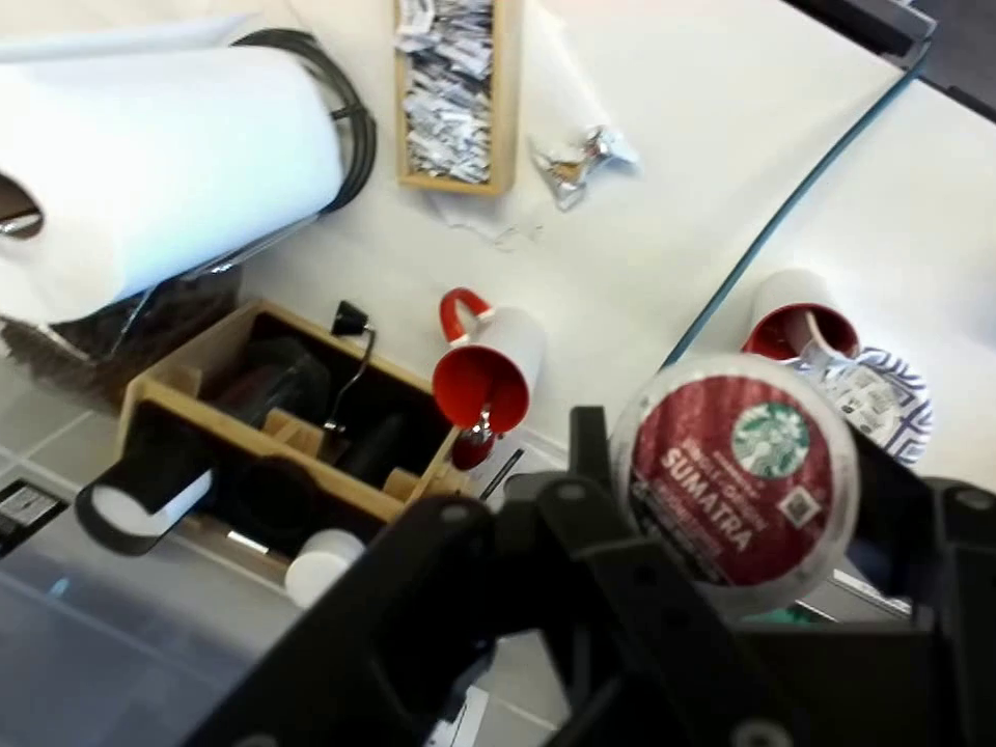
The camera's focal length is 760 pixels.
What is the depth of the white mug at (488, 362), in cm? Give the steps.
Real size ≈ 8.5 cm
Edge pixels: (444, 355), (539, 370)
Apparent size = √((539 - 444)² + (370 - 355)²) = 96 px
Depth = focal length · real size / apparent size = 760 · 8.5 / 96 = 67.3 cm
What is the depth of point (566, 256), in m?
0.721
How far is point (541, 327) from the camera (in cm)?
75.8
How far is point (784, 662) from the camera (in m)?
0.090
